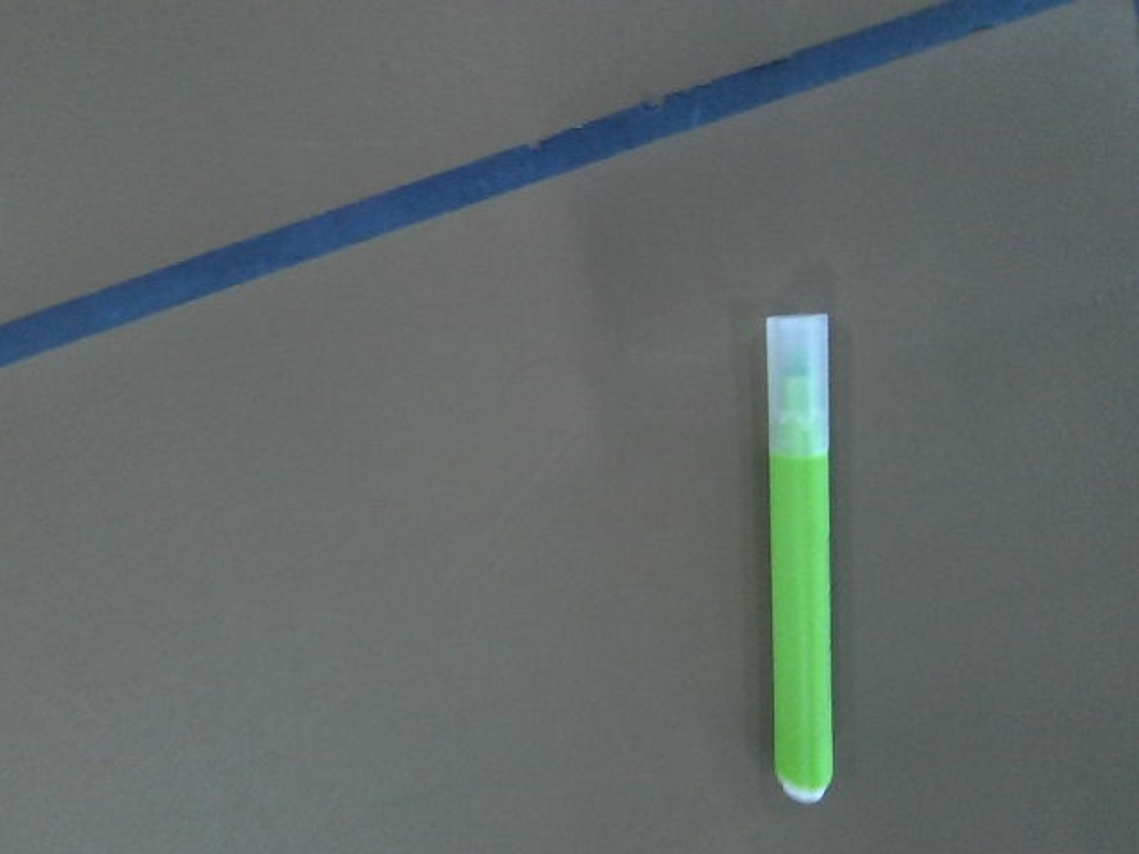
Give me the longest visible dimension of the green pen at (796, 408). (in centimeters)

around 13.8 cm

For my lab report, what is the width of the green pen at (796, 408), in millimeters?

About 15 mm.

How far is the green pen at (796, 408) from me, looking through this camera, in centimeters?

22.0 cm or so.

